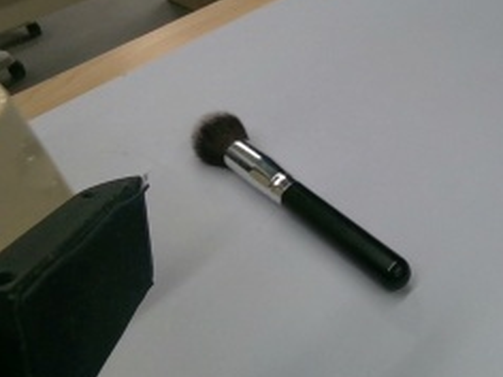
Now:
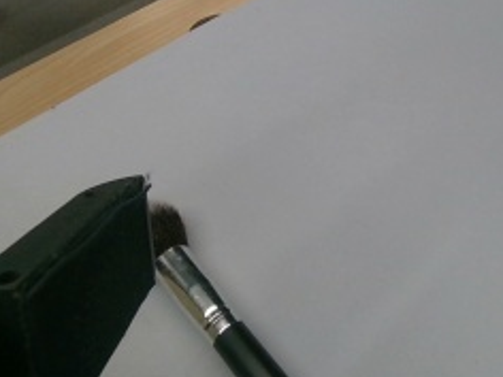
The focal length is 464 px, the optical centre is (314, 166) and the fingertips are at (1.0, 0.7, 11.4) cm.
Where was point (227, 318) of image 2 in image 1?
[290, 180]
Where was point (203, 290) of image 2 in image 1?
[268, 163]
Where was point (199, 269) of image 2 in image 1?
[262, 152]
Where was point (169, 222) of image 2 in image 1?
[227, 126]
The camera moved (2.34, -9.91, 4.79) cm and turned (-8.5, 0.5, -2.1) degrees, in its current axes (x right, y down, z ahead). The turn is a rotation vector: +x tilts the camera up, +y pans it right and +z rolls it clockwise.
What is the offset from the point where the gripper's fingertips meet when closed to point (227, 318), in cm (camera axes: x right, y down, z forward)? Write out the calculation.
Same point in image 1: (290, 180)
Lens distortion: small
With the camera's turn undone = (290, 180) rotated by (8.5, -0.5, 2.1) degrees = (287, 110)
Shift in y = 110 - 318 = -208 px
Pixels from centre = 110 - 166 = -56 px
Depth = (focal length · move down - pixels from centre · move ahead) / shift = (464 · (-9.91) - (-56) · 4.79) / (-208) = (-4598.24 - (-268.24)) / (-208) = -4330 / (-208) = 20.8 cm
Right of the camera = (x - centre x) · depth / focal length = (227 - 314) · 20.8 / 464 = -3.9 cm
Down from the camera = (y - centre y) · depth / focal length = (318 - 166) · 20.8 / 464 = 6.8 cm
From the fingertips = (right, down, depth) - fingertips = (-3.9, 6.8, 20.8) - (1.0, 0.7, 11.4) = (-4.9, 6.1, 9.4) cm
Is that point where the fingertips would close? no
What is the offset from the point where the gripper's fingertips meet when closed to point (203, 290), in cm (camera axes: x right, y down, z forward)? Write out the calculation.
Same point in image 1: (268, 163)
Lens distortion: small
With the camera's turn undone = (268, 163) rotated by (8.5, -0.5, 2.1) degrees = (265, 92)
Shift in y = 92 - 290 = -198 px
Pixels from centre = 92 - 166 = -74 px
Depth = (focal length · move down - pixels from centre · move ahead) / shift = (464 · (-9.91) - (-74) · 4.79) / (-198) = (-4598.24 - (-354.46)) / (-198) = -4243.78 / (-198) = 21.4 cm
Right of the camera = (x - centre x) · depth / focal length = (203 - 314) · 21.4 / 464 = -5.1 cm
Down from the camera = (y - centre y) · depth / focal length = (290 - 166) · 21.4 / 464 = 5.7 cm
From the fingertips = (right, down, depth) - fingertips = (-5.1, 5.7, 21.4) - (1.0, 0.7, 11.4) = (-6.1, 5.0, 10.0) cm
Is that point where the fingertips would close? no
